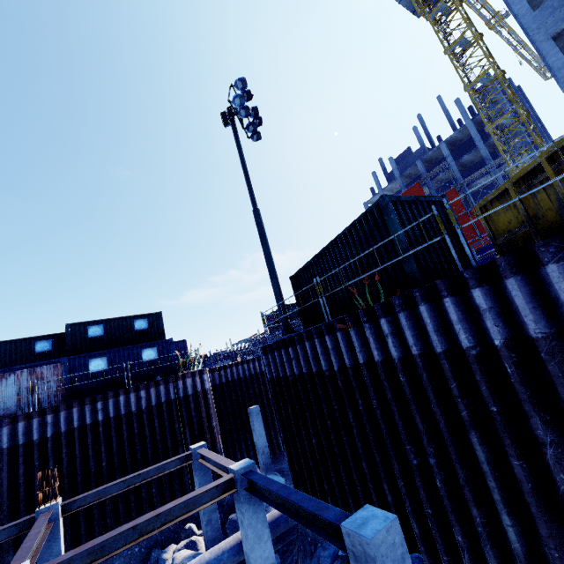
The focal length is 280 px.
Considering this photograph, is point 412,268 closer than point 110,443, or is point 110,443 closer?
point 412,268

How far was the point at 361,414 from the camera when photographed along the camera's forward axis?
7.20m

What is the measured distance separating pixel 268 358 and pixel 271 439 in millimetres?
14628

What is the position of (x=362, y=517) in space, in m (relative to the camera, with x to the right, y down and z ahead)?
(1.23, 3.60, 4.30)

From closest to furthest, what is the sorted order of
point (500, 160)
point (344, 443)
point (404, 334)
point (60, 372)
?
1. point (404, 334)
2. point (344, 443)
3. point (60, 372)
4. point (500, 160)

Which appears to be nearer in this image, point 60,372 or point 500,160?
point 60,372

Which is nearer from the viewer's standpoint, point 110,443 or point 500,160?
point 110,443

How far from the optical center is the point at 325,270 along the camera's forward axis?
9891mm

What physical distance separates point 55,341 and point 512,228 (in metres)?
26.2

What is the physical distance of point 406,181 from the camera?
5138cm

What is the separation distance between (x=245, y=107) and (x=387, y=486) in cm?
1461

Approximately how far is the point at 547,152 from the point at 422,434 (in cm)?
575

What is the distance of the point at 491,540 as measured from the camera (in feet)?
15.8

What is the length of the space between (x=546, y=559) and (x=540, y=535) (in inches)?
16.3

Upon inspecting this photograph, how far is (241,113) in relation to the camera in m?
13.1

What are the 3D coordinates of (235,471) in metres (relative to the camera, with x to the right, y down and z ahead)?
(-1.28, 5.25, 7.80)

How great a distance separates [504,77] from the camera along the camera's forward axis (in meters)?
27.3

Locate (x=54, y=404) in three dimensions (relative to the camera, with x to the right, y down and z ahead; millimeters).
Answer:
(-12483, 6688, 15453)

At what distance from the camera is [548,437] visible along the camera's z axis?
4070 millimetres

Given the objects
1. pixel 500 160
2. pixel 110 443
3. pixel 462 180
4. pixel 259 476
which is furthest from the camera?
pixel 462 180

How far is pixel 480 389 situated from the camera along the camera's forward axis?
475 centimetres

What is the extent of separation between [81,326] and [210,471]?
14.0 metres

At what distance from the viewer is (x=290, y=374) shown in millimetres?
9617
